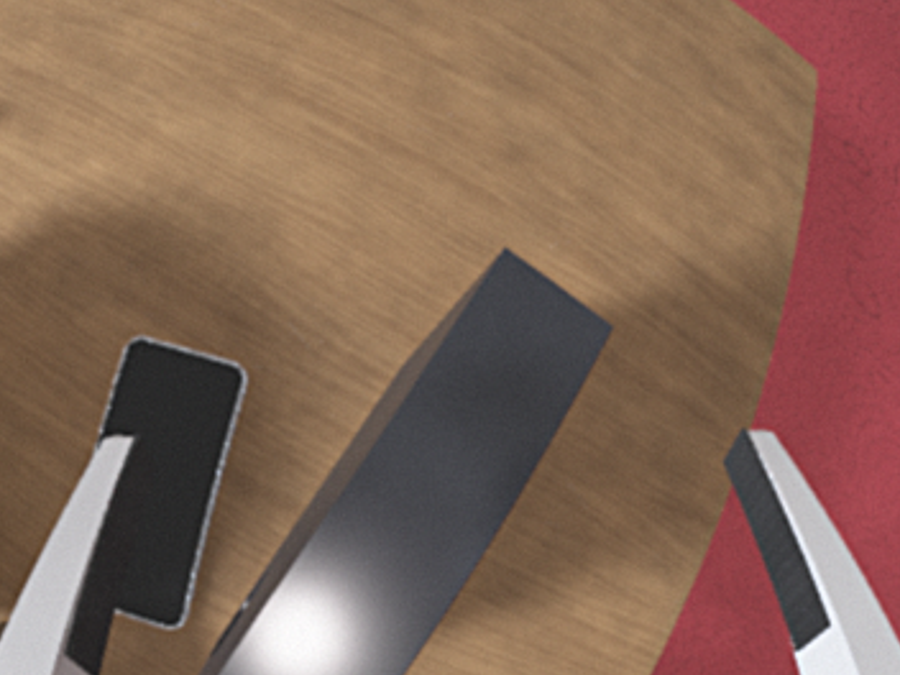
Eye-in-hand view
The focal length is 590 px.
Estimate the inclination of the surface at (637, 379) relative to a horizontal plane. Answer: 0 deg
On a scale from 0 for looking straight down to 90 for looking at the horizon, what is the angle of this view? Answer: 19 deg
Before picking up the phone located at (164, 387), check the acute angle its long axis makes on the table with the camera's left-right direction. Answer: 77 deg
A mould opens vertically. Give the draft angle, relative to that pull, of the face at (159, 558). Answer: 90 deg
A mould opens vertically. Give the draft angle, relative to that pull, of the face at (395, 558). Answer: 90 deg
